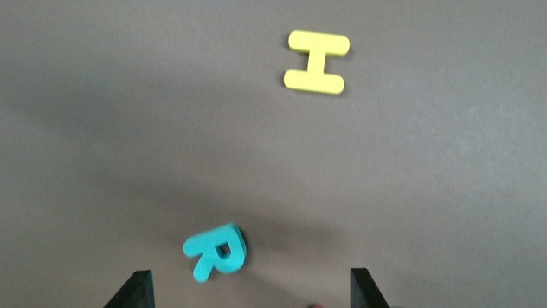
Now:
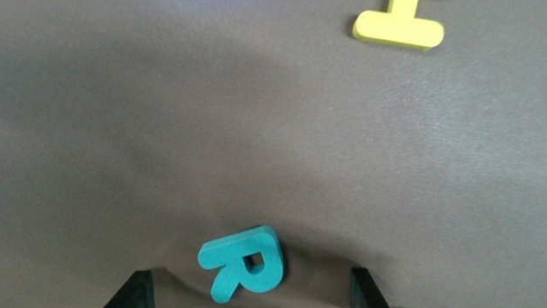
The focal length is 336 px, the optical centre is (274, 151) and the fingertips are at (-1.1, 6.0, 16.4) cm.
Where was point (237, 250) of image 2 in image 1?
[211, 242]
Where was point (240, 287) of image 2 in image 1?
[214, 269]
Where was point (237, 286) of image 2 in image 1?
[212, 269]
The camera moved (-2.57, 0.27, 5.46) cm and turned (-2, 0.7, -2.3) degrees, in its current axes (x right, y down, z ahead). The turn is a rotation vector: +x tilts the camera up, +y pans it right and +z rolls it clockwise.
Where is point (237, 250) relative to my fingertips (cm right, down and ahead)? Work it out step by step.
Match in image 1: (211, 242)
Lens distortion: small
Without the rotation = (211, 242) rotated by (2, -0.7, 2.3) degrees = (204, 227)
Shift in x = 204 - 237 = -33 px
Pixels from centre = 204 - 274 = -70 px
Depth = (focal length × move right - pixels from centre × move ahead) / shift = (336 × (-2.57) - (-70) × 5.46) / (-33) = (-863.52 - (-382.2)) / (-33) = -481.32 / (-33) = 14.6 cm
Right of the camera = (x - centre x) × depth / focal length = (237 - 274) × 14.6 / 336 = -1.6 cm
Down from the camera = (y - centre y) × depth / focal length = (250 - 151) × 14.6 / 336 = 4.3 cm
From the fingertips = (right, down, depth) - fingertips = (-1.6, 4.3, 14.6) - (-1.1, 6.0, 16.4) = (-0.5, -1.7, -1.8) cm
Between the fingers? no
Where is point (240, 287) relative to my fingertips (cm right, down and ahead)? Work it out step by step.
Match in image 1: (214, 269)
Lens distortion: small
Without the rotation = (214, 269) rotated by (2, -0.7, 2.3) degrees = (206, 254)
Shift in x = 206 - 240 = -34 px
Pixels from centre = 206 - 274 = -68 px
Depth = (focal length × move right - pixels from centre × move ahead) / shift = (336 × (-2.57) - (-68) × 5.46) / (-34) = (-863.52 - (-371.28)) / (-34) = -492.24 / (-34) = 14.5 cm
Right of the camera = (x - centre x) × depth / focal length = (240 - 274) × 14.5 / 336 = -1.5 cm
Down from the camera = (y - centre y) × depth / focal length = (287 - 151) × 14.5 / 336 = 5.9 cm
From the fingertips = (right, down, depth) - fingertips = (-1.5, 5.9, 14.5) - (-1.1, 6.0, 16.4) = (-0.4, -0.1, -1.9) cm
Between the fingers? yes
